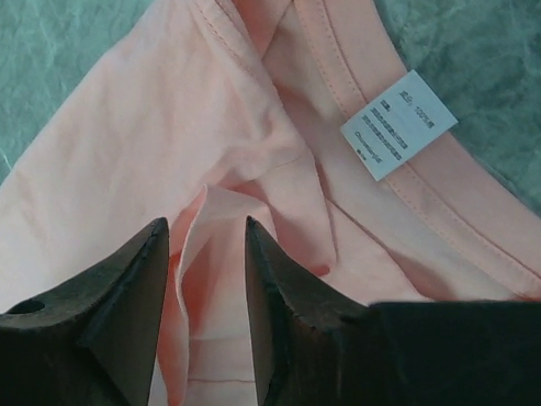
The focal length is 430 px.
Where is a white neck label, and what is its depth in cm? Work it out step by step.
Position in the image: (407, 116)
Edges: (359, 155), (435, 95)
Apparent size = √((435 - 359)² + (155 - 95)²) = 97 px
True size ≈ 3.4 cm
Depth = focal length · true size / apparent size = 430 · 3.4 / 97 = 15.1 cm
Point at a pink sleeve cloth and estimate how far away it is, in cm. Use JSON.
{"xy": [203, 125], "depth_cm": 18.7}
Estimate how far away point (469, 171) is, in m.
0.16
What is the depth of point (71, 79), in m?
0.23
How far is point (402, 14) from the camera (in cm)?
15.1
